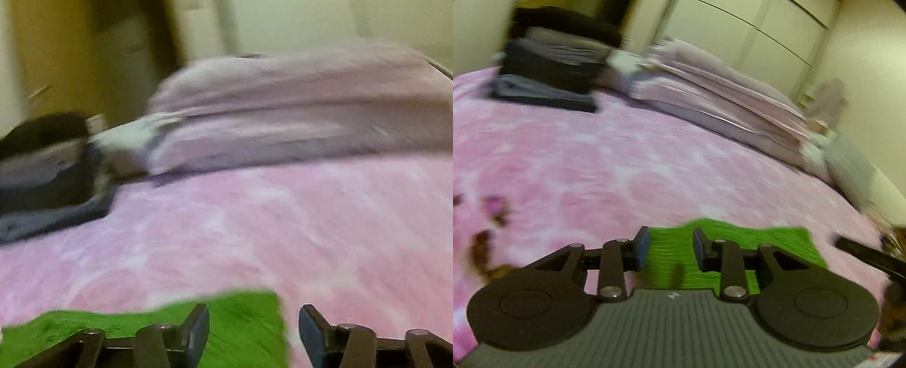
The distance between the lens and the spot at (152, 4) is 290 cm.
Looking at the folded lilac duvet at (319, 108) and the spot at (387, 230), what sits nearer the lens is the spot at (387, 230).
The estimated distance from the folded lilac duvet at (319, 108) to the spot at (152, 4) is 296 cm.
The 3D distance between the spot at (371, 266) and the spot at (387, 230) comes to 9 cm.
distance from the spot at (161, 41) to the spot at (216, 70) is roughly 269 cm
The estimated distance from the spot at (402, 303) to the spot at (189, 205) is 44 cm.
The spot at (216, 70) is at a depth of 75 cm.
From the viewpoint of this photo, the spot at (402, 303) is 25 cm away.
